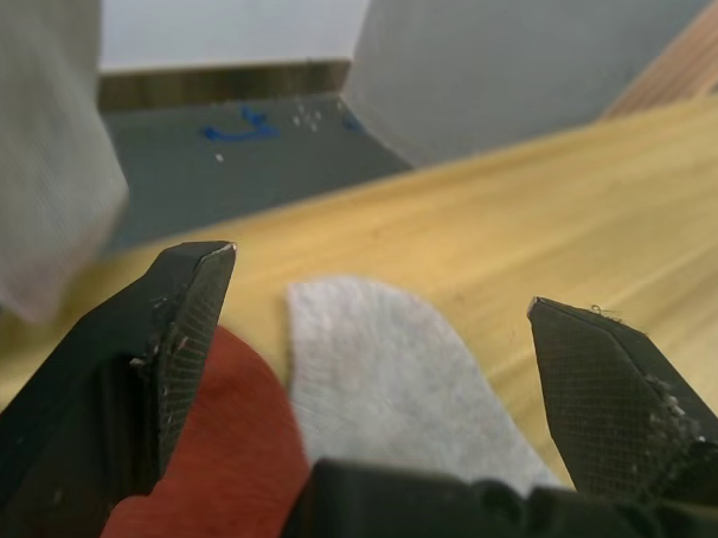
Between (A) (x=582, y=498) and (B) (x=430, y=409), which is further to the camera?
(B) (x=430, y=409)

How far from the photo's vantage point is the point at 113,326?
0.213 ft

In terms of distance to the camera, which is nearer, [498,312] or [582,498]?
[582,498]

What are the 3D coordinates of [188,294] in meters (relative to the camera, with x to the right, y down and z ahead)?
(-0.027, 0.004, 0.074)

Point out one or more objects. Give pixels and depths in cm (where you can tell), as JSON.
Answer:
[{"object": "red sock", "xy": [216, 455]}, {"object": "grey sock", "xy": [380, 372], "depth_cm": 20.6}]

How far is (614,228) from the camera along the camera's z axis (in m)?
0.29

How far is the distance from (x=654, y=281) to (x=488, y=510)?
0.866 ft

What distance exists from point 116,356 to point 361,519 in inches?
1.47

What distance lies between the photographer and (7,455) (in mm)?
56

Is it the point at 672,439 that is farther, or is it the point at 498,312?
the point at 498,312

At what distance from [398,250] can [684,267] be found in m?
0.17

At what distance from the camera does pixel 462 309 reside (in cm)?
23.6

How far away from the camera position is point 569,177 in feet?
1.02

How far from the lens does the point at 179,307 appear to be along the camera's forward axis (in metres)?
0.07

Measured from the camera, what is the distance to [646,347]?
0.252 ft

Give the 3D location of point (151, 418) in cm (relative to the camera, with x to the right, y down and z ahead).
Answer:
(-2.9, 2.1, 6.6)

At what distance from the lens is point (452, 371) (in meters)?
0.21
